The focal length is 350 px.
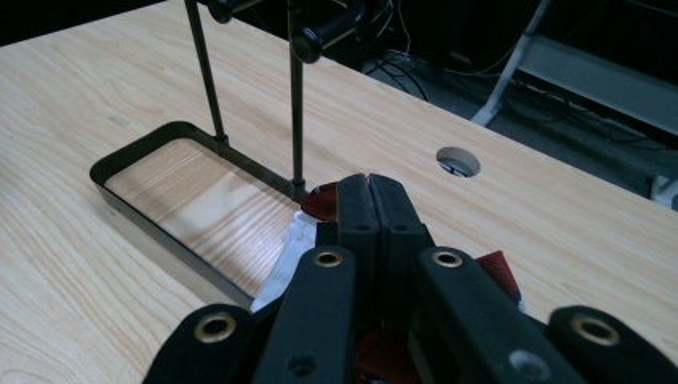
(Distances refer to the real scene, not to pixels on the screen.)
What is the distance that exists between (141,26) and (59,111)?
0.705 feet

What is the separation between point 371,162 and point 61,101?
34.8 centimetres

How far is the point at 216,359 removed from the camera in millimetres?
52

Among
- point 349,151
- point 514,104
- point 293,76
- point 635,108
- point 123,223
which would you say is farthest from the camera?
point 514,104

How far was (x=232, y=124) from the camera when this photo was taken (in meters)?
0.39

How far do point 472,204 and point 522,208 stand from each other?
5.2 cm

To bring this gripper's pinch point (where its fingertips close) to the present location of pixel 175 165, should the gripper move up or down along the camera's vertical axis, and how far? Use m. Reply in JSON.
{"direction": "up", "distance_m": 0.031}

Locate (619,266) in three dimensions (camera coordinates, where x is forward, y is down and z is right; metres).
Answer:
(0.313, 0.068, 0.255)

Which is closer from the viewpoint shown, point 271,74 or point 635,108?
point 271,74

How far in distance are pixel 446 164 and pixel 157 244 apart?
0.31 meters

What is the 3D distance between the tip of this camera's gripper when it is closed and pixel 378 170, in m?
0.25

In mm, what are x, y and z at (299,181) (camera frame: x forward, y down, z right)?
(292, -8, -32)

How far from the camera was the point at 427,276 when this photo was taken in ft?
0.22

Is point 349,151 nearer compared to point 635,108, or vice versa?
point 349,151

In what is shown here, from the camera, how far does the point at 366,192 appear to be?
0.348ft

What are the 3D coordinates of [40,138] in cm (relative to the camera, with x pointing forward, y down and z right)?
(34.1, -5.3, -29.5)

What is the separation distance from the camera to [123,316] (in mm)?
236

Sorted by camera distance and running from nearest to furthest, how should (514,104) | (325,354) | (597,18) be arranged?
(325,354) → (597,18) → (514,104)

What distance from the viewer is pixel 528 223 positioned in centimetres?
33.4

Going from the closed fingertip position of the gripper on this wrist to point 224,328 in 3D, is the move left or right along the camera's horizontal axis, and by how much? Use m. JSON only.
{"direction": "left", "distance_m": 0.029}

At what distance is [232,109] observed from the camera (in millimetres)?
404

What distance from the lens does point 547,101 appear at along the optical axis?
1803 millimetres

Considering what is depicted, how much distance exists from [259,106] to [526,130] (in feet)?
5.13

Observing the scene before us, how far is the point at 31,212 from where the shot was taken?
28.5cm

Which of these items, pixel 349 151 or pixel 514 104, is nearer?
pixel 349 151

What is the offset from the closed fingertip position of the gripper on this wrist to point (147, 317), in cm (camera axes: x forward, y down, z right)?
(12.5, 8.0, -14.0)

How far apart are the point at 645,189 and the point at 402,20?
1.35 metres
